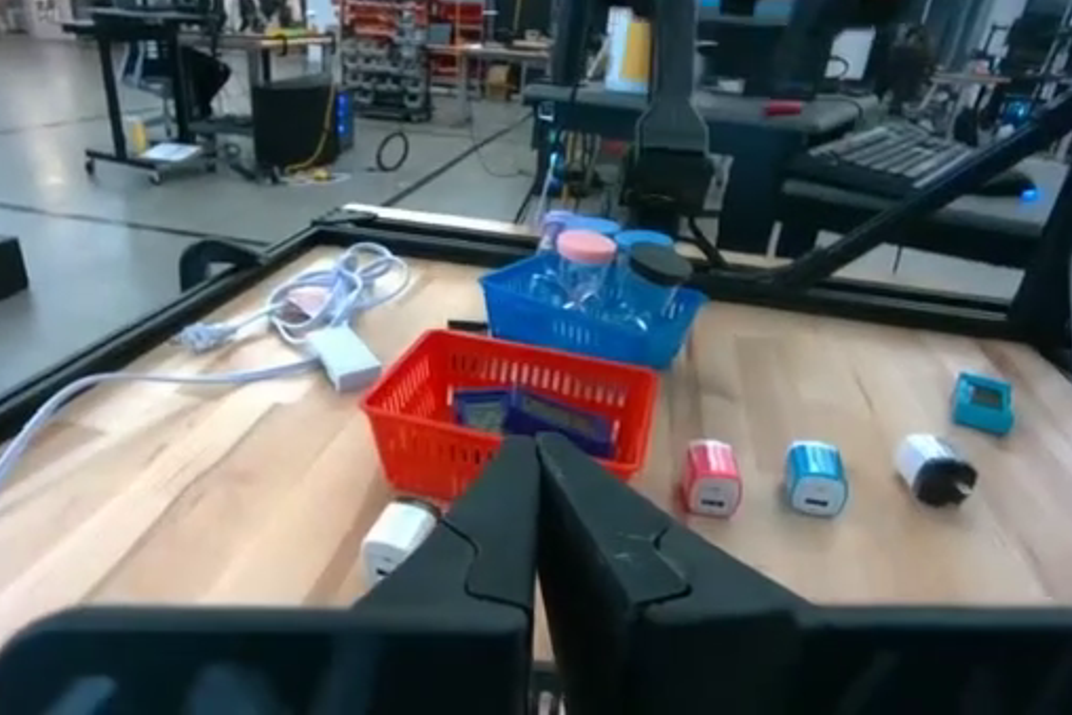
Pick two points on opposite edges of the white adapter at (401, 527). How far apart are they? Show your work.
Physical size ≈ 4.2 cm
Endpoints: (363, 566), (425, 503)
Size in the image = √((425 − 363)² + (566 − 503)²) = 88 px
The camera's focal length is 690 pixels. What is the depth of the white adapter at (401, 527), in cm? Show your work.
Depth = focal length × physical size / size in the image = 690 × 4.2 / 88 = 32.9 cm
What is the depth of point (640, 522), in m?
0.073
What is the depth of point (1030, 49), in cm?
419.5
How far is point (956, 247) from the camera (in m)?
0.864
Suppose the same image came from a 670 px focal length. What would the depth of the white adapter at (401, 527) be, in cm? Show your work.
Depth = focal length × physical size / size in the image = 670 × 4.2 / 88 = 32.0 cm
